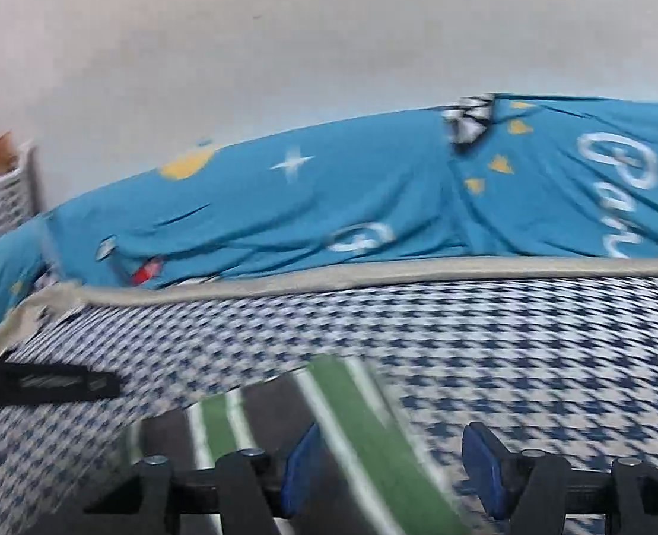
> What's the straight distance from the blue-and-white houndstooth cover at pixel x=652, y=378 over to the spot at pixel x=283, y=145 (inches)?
Approx. 17.7in.
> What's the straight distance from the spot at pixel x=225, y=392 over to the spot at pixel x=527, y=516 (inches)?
Approx. 11.8in.
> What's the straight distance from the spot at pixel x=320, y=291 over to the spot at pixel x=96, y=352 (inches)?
Approx. 11.0in.
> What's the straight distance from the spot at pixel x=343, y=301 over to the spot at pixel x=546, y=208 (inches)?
Approx. 8.8in.
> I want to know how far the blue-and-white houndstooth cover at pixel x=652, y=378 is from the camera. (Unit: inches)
Approx. 8.9in.
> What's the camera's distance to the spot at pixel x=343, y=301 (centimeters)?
Approx. 43.4cm.
